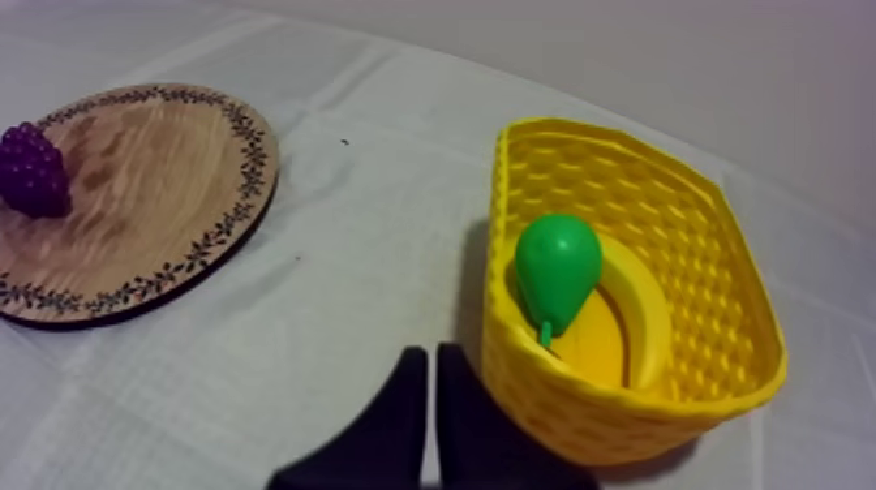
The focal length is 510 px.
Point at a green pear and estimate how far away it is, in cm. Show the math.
Pixel: (557, 266)
Edges: (526, 310), (583, 220)
Apparent span = √((583 - 526)² + (310 - 220)²) = 107 px
Actual span ≈ 7.2 cm
Depth = focal length × actual span / apparent span = 510 × 7.2 / 107 = 34.3 cm
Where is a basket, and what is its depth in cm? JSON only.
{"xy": [705, 235], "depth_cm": 34.3}
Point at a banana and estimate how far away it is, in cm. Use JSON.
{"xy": [640, 314], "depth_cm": 34.2}
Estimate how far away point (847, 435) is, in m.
0.33
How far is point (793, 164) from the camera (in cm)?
57.2
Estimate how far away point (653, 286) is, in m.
0.35
